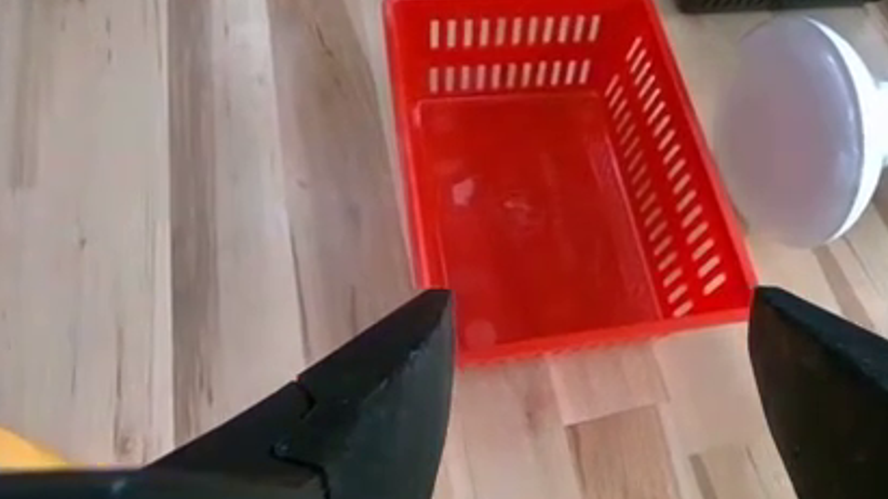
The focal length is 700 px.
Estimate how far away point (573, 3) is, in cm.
30.0
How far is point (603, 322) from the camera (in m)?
0.283
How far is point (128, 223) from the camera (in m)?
0.271
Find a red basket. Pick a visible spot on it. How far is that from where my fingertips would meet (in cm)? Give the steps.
Where the fingertips would meet: pixel (616, 314), depth ≈ 10.9 cm
Red basket: pixel (556, 176), depth ≈ 31.5 cm
Ahead = object depth - fingertip depth = 31.5 - 10.9 = 20.6 cm
Right of the fingertips ≈ -0.7 cm
Down from the fingertips ≈ -2.7 cm
Straight-line distance = √(ahead² + right² + down²) = √(20.6² + (-0.7)² + (-2.7)²) = 20.8 cm
